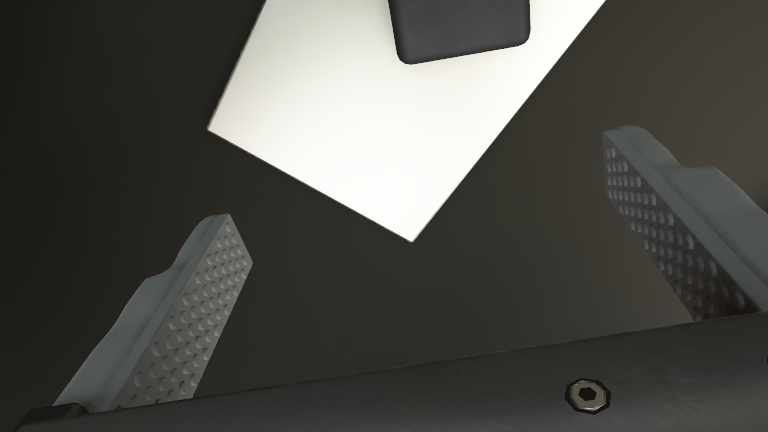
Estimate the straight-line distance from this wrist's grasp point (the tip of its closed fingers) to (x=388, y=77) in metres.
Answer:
0.21

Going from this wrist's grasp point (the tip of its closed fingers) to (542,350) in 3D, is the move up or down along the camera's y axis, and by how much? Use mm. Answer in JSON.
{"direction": "down", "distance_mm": 21}

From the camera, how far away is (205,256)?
138 millimetres

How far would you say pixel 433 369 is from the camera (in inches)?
2.55

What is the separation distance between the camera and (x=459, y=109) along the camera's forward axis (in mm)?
348

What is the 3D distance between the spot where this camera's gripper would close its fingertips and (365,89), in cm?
21.0

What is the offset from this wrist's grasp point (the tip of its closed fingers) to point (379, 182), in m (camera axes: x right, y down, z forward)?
(-0.012, -0.021, 0.228)

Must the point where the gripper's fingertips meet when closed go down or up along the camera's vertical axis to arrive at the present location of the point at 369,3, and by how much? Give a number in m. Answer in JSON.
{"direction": "up", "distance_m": 0.128}

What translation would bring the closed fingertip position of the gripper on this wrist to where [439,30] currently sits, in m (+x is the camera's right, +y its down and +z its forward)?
(0.024, -0.103, 0.141)

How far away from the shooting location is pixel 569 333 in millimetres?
466

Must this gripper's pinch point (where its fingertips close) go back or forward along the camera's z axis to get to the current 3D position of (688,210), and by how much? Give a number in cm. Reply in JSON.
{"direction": "back", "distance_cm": 5.3}

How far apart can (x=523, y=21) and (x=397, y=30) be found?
7.2 centimetres

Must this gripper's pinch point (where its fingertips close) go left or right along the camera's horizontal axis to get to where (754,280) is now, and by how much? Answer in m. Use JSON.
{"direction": "right", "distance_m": 0.050}

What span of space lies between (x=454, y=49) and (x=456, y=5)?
0.080 feet

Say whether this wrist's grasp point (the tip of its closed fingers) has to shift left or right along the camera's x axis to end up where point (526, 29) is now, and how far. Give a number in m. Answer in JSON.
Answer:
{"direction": "right", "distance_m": 0.074}

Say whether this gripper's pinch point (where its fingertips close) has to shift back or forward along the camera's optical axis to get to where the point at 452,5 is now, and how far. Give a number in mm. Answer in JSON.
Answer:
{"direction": "forward", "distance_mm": 134}

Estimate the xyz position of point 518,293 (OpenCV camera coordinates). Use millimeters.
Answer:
(118, 68, 445)

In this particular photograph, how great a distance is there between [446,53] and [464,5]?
1.10 inches

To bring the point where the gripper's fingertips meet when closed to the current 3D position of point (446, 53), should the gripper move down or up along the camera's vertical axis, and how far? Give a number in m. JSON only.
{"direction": "up", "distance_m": 0.092}

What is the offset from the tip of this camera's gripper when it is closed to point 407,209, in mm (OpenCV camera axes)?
(10, -1, 238)
